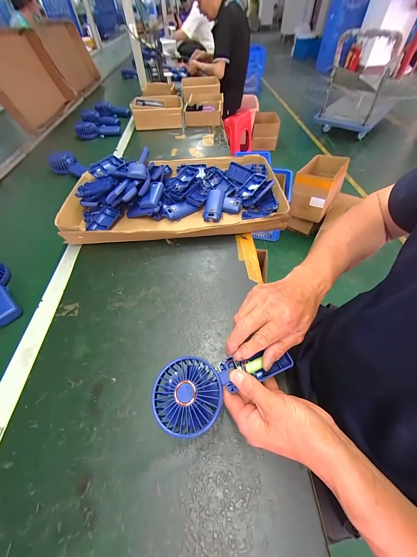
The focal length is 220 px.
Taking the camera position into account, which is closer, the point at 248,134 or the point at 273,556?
the point at 273,556

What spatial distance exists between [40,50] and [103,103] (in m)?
0.404

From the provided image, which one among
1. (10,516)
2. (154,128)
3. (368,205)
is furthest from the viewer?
(154,128)

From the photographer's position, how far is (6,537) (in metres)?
0.239

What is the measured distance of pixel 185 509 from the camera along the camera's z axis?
243mm

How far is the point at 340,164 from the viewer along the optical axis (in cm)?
144.3

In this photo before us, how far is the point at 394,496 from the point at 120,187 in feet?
2.088

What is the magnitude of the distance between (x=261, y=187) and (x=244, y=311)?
401 millimetres

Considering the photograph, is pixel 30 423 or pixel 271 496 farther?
pixel 30 423

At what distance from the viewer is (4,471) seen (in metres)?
0.274

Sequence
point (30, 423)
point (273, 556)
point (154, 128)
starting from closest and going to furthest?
point (273, 556) < point (30, 423) < point (154, 128)

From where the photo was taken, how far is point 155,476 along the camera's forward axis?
0.262 metres

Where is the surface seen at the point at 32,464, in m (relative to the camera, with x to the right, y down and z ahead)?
(-0.224, 0.235, 0.276)

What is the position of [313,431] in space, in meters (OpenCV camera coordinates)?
(0.103, 0.150, 0.212)

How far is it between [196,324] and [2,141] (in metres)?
1.553

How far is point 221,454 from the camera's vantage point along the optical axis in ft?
0.888

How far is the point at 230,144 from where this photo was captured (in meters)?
1.950

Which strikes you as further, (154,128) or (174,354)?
(154,128)

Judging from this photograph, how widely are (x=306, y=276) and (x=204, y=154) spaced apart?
70.4cm

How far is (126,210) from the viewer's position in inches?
22.66

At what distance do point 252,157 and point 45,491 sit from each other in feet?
2.621

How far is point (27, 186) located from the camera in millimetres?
751

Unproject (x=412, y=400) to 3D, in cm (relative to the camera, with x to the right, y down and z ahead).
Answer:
(20.1, 11.9, 21.1)
